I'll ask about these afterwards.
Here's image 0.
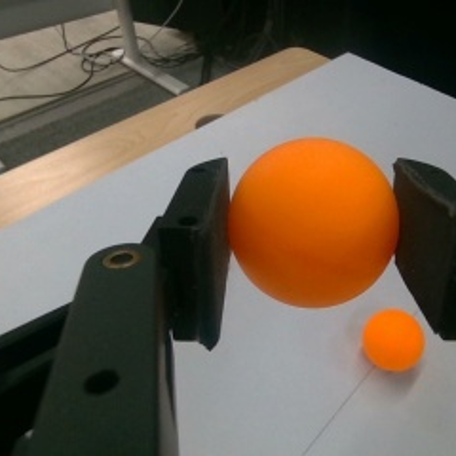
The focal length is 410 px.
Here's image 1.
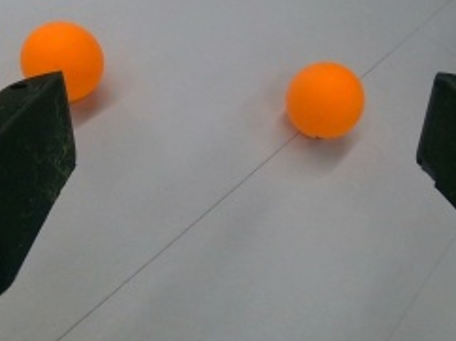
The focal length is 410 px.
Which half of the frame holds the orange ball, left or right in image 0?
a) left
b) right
b)
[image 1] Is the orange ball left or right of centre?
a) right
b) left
a)
